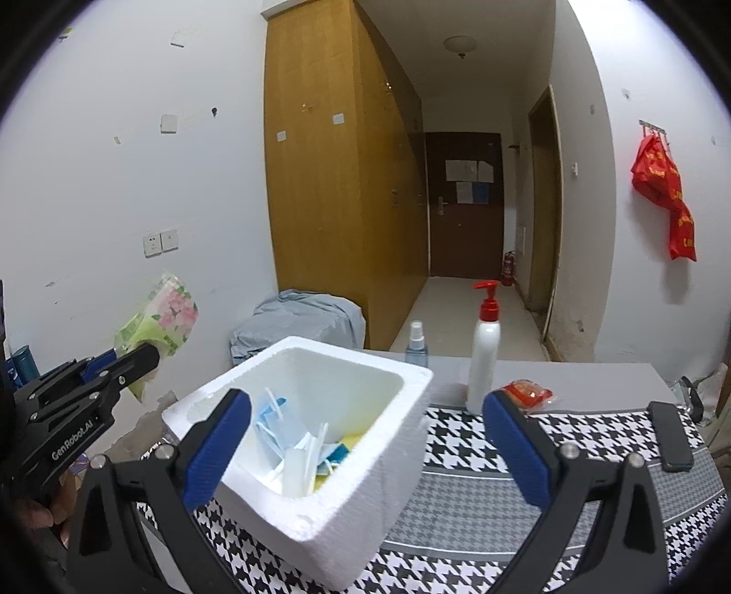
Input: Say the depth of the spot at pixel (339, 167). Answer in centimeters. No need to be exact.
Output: 132 centimeters.
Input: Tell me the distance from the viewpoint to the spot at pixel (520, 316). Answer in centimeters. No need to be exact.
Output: 250 centimeters.
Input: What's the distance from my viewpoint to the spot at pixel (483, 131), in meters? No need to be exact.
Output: 2.94 meters.
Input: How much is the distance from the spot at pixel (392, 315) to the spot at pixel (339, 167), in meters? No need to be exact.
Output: 1.17 meters.
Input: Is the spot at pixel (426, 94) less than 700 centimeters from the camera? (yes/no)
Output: Yes.
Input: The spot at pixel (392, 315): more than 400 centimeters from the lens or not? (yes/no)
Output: No.
